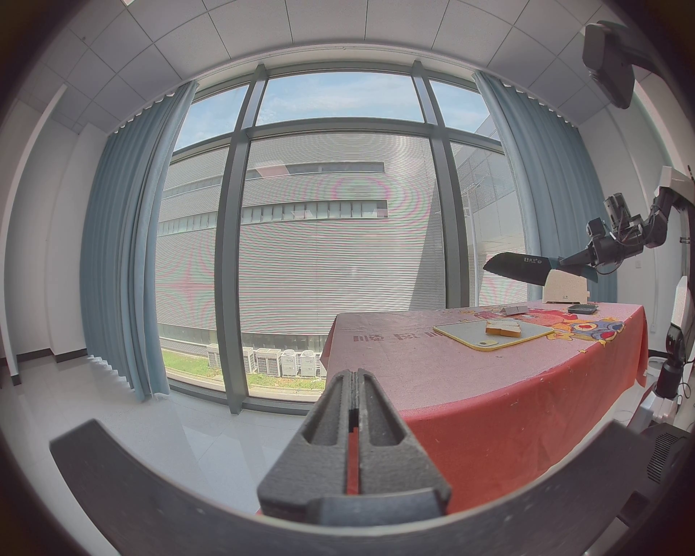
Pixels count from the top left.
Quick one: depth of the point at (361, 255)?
1.176 m
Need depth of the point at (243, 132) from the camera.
1.056 m
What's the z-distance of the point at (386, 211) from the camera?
1.175 m
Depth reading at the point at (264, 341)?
1.181 m
